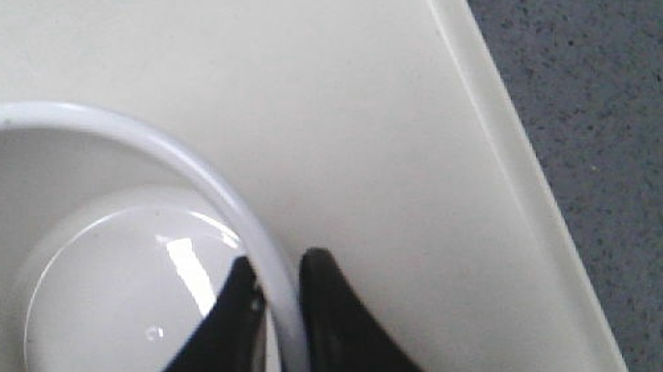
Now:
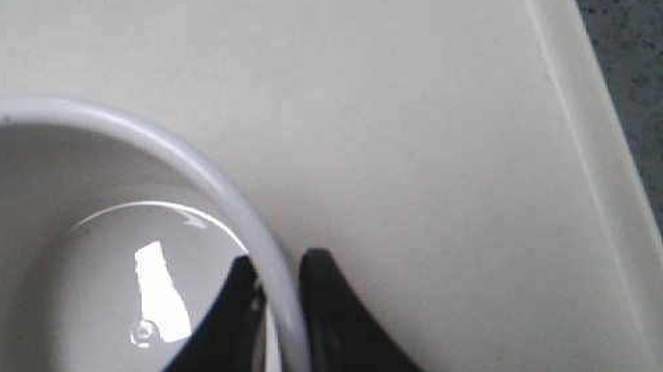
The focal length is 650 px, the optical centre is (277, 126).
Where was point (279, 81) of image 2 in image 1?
[229, 63]
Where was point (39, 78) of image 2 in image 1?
[23, 89]
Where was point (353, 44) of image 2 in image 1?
[284, 24]
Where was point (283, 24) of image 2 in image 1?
[225, 15]
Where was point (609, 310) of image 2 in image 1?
[501, 203]
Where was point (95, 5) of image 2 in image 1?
[61, 19]
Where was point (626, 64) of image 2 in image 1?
[495, 13]
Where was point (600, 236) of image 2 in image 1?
[489, 149]
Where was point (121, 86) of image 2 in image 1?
[96, 86]
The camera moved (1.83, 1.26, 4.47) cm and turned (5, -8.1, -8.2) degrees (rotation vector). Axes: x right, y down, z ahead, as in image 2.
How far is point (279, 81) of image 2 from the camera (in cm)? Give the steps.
In image 1: (229, 63)
Lens distortion: small
With the camera's turn undone = (229, 63) rotated by (-5, 8.1, 8.2) degrees = (326, 120)
Shift in x = 326 − 279 = 47 px
Pixels from centre = 326 − 277 = 49 px
Depth = (focal length × move right − pixels from centre × move ahead) / shift = (650 × 1.83 − 49 × 4.47) / 47 = (1189.5 − 219.03) / 47 = 970.47 / 47 = 20.6 cm
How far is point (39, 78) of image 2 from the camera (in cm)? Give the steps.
In image 1: (23, 89)
Lens distortion: small
With the camera's turn undone = (23, 89) rotated by (-5, 8.1, 8.2) degrees = (128, 118)
Shift in x = 128 − 39 = 89 px
Pixels from centre = 128 − 277 = -149 px
Depth = (focal length × move right − pixels from centre × move ahead) / shift = (650 × 1.83 − (-149) × 4.47) / 89 = (1189.5 − (-666.03)) / 89 = 1855.53 / 89 = 20.8 cm
